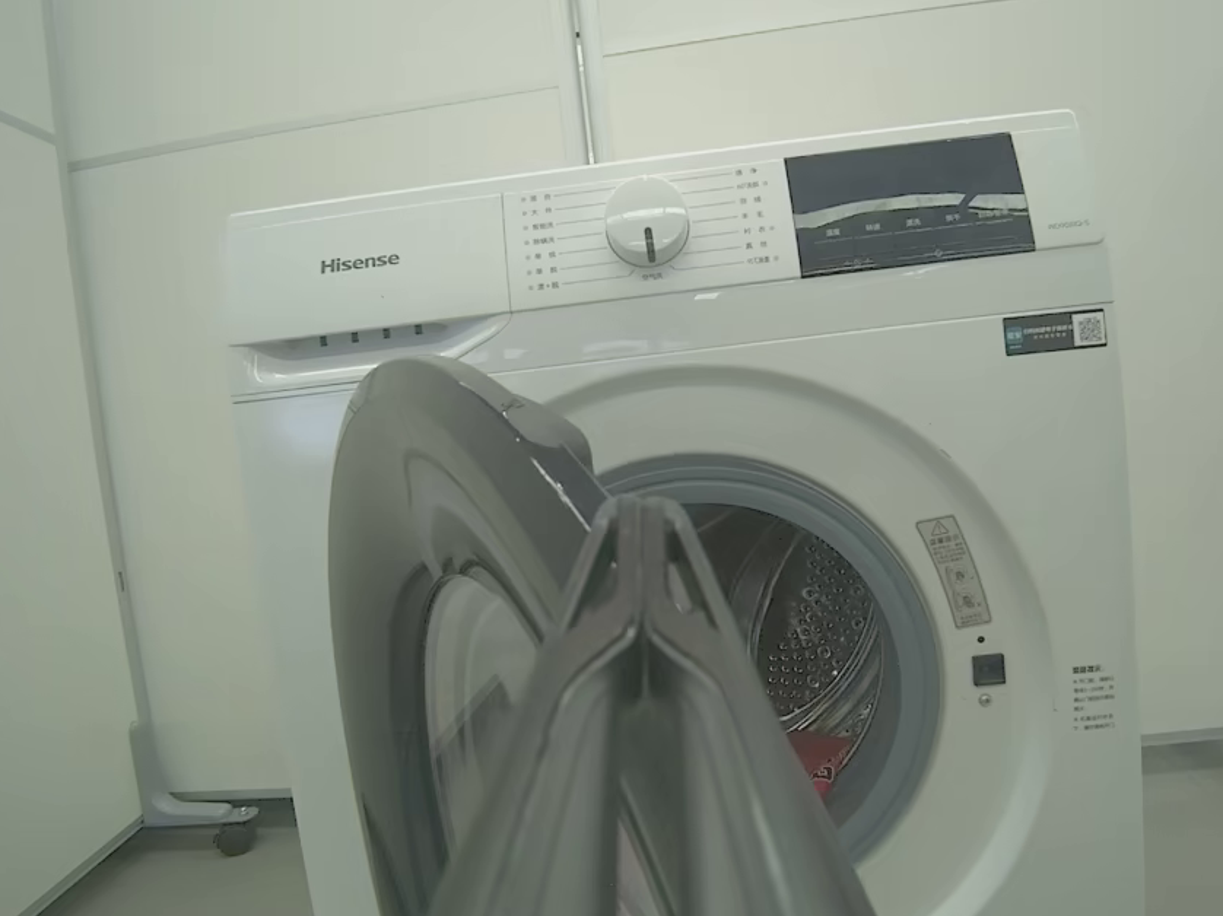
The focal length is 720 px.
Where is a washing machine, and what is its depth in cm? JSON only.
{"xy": [799, 330], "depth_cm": 45.7}
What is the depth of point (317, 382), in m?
0.482
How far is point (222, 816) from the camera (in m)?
1.170
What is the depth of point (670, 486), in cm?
48.0
